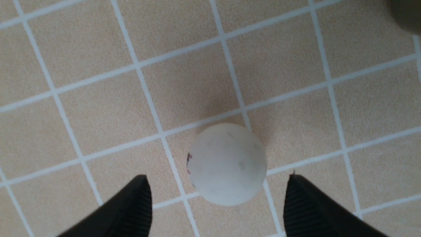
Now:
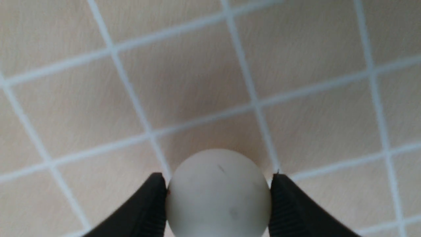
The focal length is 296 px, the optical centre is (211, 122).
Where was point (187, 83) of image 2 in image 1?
[189, 93]
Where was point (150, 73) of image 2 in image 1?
[162, 86]
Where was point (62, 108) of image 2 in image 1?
[95, 111]
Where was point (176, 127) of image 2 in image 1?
[180, 127]
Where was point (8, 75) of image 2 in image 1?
[55, 87]
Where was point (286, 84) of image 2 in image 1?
[263, 93]
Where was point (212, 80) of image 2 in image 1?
[208, 91]
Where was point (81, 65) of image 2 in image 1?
[111, 79]
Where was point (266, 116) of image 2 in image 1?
[248, 118]
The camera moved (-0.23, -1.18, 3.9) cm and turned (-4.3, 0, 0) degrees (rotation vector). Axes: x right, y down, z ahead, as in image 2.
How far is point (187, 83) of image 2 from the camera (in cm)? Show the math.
Same point in image 1: (189, 93)
Lens distortion: small
Corrected for the turn = (189, 93) rotated by (4.3, 0, 0) degrees = (189, 70)
Shift in y = 70 - 83 = -13 px
Pixels from centre = 70 - 122 = -52 px
Depth = (focal length * move down - pixels from centre * move ahead) / shift = (296 * (-1.18) - (-52) * 3.9) / (-13) = (-349.28 - (-202.8)) / (-13) = -146.48 / (-13) = 11.3 cm
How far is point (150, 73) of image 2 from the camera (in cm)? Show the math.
Same point in image 1: (162, 86)
Lens distortion: small
Corrected for the turn = (162, 86) rotated by (4.3, 0, 0) degrees = (161, 63)
Shift in x = 161 - 150 = 11 px
Pixels from centre = 161 - 211 = -50 px
Depth = (focal length * move right - pixels from centre * move ahead) / shift = (296 * (-0.23) - (-50) * 3.9) / 11 = (-68.08 - (-195)) / 11 = 126.92 / 11 = 11.5 cm
